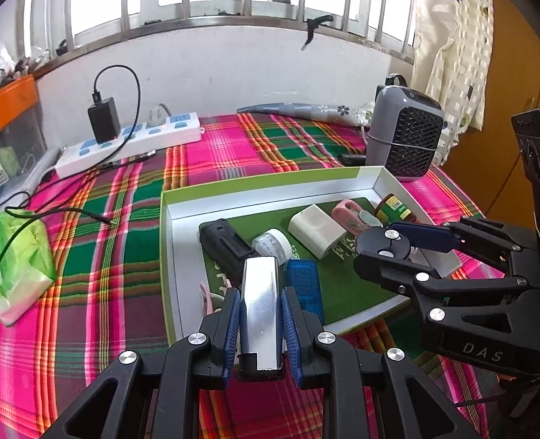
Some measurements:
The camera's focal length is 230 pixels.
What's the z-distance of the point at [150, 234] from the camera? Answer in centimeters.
18.9 cm.
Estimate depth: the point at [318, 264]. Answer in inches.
7.2 in.
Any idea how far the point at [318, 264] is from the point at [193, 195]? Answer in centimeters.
12.1 cm.
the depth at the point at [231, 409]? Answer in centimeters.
10.2 cm.
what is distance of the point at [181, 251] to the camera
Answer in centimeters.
17.8 cm.
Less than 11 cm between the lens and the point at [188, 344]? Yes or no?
Yes.
